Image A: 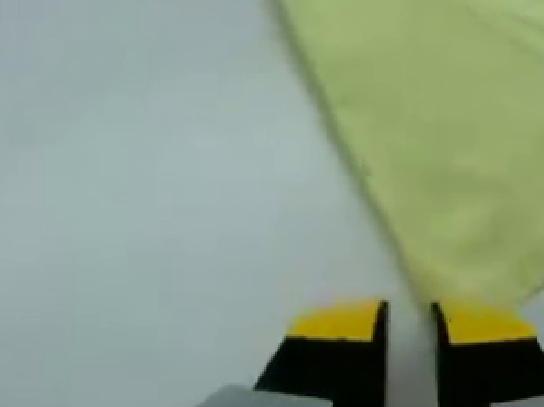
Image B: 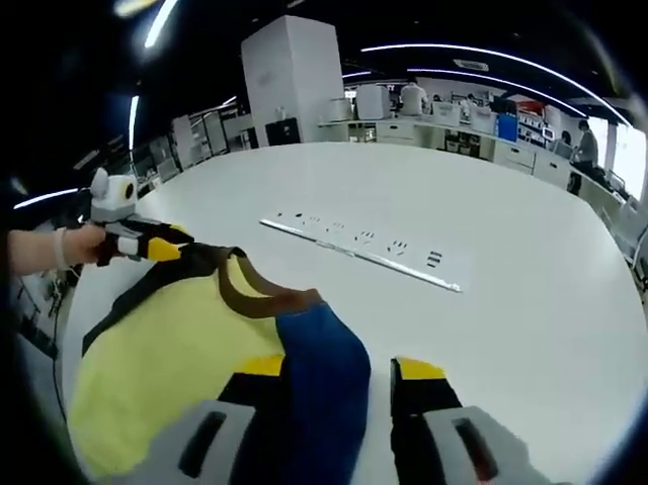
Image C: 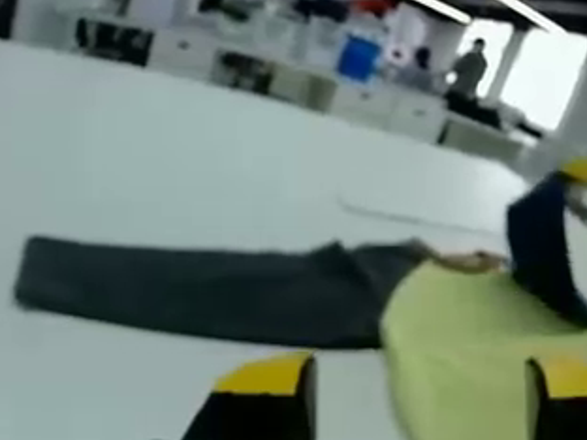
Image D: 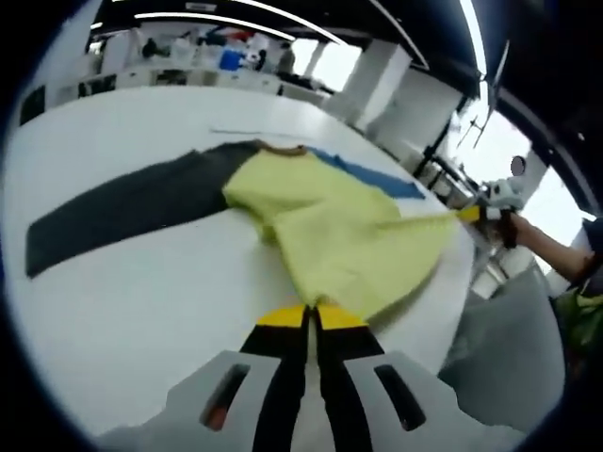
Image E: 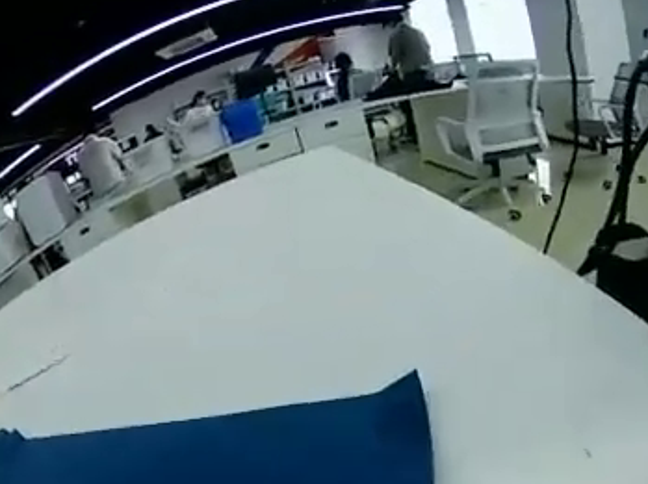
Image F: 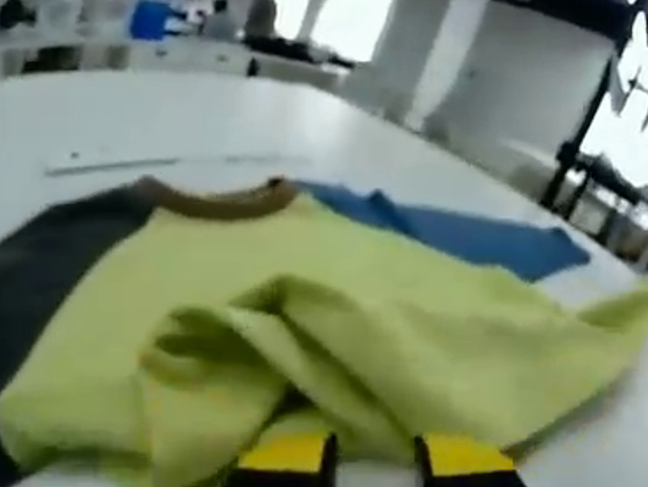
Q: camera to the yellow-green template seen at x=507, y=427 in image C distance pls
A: 24.7 cm
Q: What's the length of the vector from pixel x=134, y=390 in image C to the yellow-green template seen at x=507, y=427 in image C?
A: 26.7 cm
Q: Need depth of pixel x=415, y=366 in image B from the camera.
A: 8.7 cm
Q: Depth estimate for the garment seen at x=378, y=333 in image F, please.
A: 13.4 cm
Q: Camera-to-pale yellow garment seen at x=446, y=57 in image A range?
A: 17.6 cm
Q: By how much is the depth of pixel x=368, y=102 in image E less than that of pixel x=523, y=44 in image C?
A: 252.9 cm
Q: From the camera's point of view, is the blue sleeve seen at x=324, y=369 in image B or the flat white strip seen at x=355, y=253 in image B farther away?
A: the flat white strip
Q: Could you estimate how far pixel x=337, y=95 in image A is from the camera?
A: 15.7 cm
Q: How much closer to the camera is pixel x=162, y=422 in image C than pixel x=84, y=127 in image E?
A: 521.5 cm
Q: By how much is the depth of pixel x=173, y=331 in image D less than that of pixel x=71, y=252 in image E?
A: 191.3 cm
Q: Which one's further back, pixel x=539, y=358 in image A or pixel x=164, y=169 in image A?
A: pixel x=164, y=169 in image A
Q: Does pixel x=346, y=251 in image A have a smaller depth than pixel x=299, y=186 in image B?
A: yes
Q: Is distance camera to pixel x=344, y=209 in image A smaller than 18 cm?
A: yes
